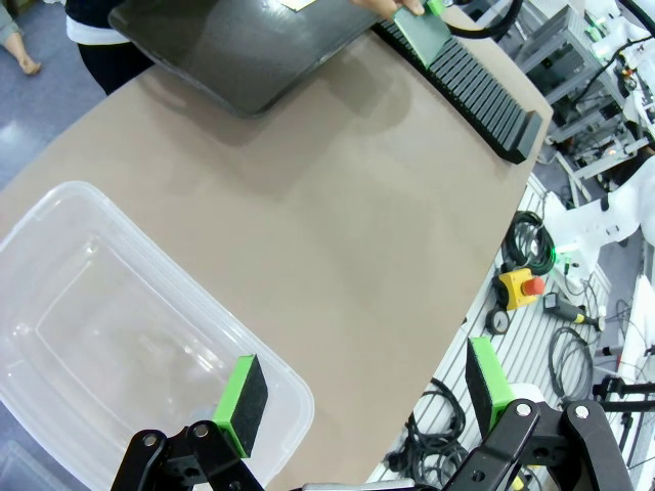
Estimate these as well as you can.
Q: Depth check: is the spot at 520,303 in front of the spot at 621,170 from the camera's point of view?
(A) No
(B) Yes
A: (B)
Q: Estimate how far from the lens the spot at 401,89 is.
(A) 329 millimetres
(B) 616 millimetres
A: (B)
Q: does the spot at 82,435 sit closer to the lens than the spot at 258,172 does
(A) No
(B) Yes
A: (B)
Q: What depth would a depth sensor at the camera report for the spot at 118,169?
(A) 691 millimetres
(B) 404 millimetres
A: (B)
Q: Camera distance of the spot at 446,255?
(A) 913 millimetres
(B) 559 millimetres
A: (B)
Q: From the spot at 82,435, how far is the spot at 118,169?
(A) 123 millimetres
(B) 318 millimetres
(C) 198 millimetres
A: (B)
